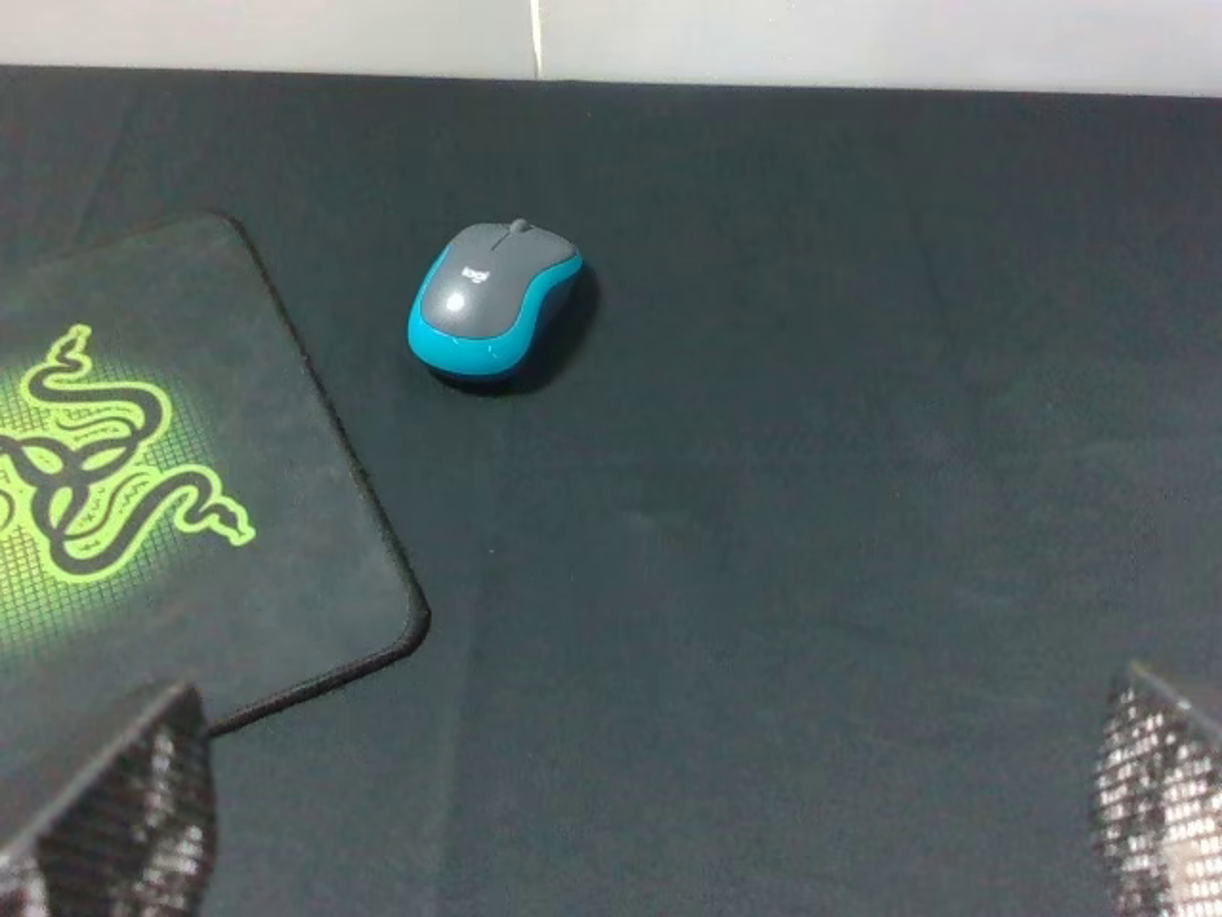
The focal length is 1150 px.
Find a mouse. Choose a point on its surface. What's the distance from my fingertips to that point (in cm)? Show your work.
Where the fingertips would meet: pixel (651, 759), depth: about 12.0 cm
Mouse: pixel (493, 287), depth: about 48.7 cm
Ahead = object depth - fingertip depth = 48.7 - 12.0 = 36.7 cm
Right of the fingertips: about -5.3 cm
Down from the fingertips: about -10.6 cm
Straight-line distance = sqrt(ahead^2 + right^2 + down^2) = sqrt(36.7^2 + (-5.3)^2 + (-10.6)^2) = 38.6 cm
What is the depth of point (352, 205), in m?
0.591
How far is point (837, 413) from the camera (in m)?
0.491
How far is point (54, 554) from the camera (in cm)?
44.8
